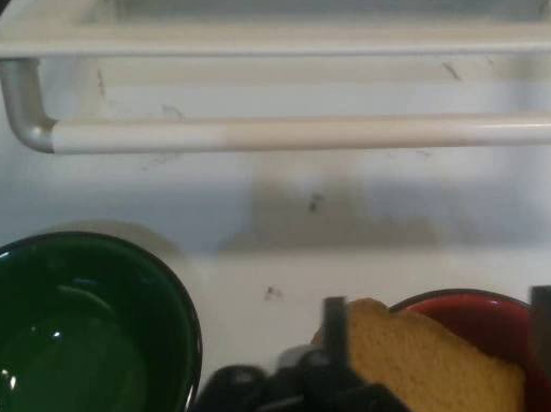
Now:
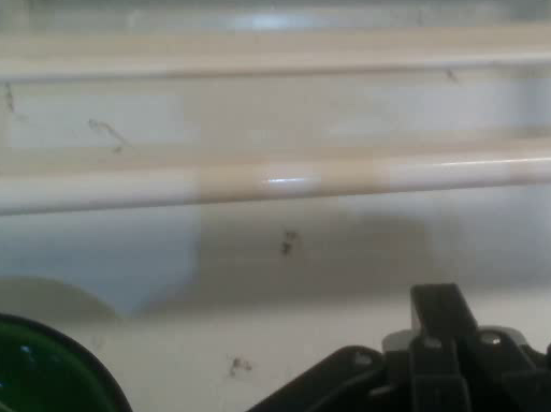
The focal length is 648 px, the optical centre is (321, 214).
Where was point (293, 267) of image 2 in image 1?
[320, 222]
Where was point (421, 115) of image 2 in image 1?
[430, 107]
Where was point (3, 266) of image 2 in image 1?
[97, 212]
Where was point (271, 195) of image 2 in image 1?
[302, 149]
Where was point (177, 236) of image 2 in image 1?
[229, 195]
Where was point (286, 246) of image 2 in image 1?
[312, 204]
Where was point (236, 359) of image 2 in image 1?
[270, 288]
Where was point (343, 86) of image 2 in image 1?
[366, 82]
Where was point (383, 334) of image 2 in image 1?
[389, 275]
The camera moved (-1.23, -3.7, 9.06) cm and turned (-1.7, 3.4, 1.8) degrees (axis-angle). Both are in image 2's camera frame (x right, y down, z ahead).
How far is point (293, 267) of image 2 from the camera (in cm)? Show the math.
In image 1: (320, 222)
Lens distortion: small
With the camera's turn undone = (320, 222) rotated by (1.7, -3.4, -1.8) degrees = (281, 203)
Shift in y = 203 − 267 = -64 px
Pixels from centre = 203 − 214 = -11 px
Depth = (focal length × move down − pixels from centre × move ahead) ÷ shift = (648 × (-3.7) − (-11) × 9.06) ÷ (-64) = (-2397.6 − (-99.66)) ÷ (-64) = -2297.94 ÷ (-64) = 35.9 cm
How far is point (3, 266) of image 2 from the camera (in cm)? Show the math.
In image 1: (97, 212)
Lens distortion: small
With the camera's turn undone = (97, 212) rotated by (1.7, -3.4, -1.8) degrees = (53, 200)
Shift in y = 200 − 266 = -66 px
Pixels from centre = 200 − 214 = -14 px
Depth = (focal length × move down − pixels from centre × move ahead) ÷ shift = (648 × (-3.7) − (-14) × 9.06) ÷ (-66) = (-2397.6 − (-126.84)) ÷ (-66) = -2270.76 ÷ (-66) = 34.4 cm
